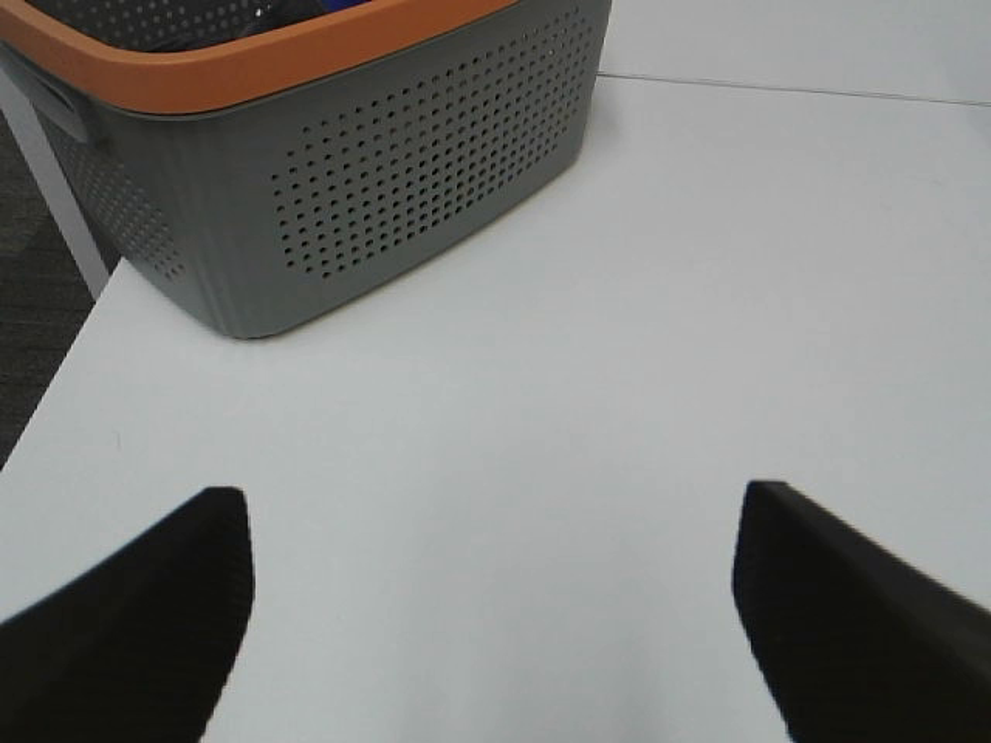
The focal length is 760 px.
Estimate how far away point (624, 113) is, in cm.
66.6
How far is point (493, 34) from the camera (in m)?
0.433
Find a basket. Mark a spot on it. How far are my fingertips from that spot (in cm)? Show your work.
Where the fingertips would meet: at (492, 538), depth ≈ 12.1 cm
Basket: at (403, 171), depth ≈ 44.9 cm
Ahead = object depth - fingertip depth = 44.9 - 12.1 = 32.8 cm
Right of the fingertips ≈ -5.2 cm
Down from the fingertips ≈ -13.0 cm
Straight-line distance = √(ahead² + right² + down²) = √(32.8² + (-5.2)² + (-13.0)²) = 35.7 cm
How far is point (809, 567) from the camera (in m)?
0.098
